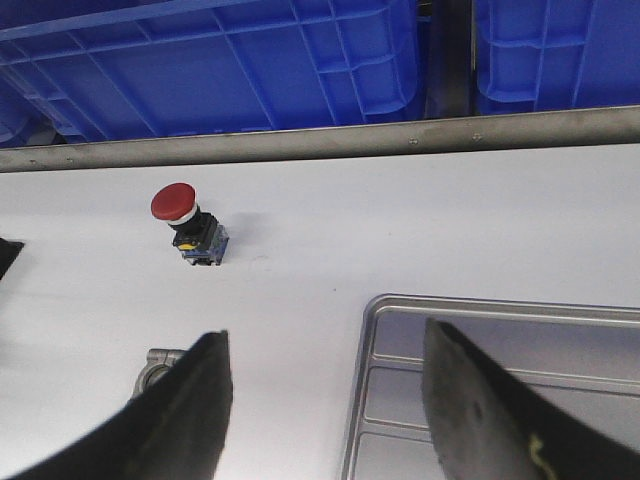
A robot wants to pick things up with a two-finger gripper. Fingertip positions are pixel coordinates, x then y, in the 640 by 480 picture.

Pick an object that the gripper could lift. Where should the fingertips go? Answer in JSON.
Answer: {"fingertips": [[158, 243], [218, 202]]}

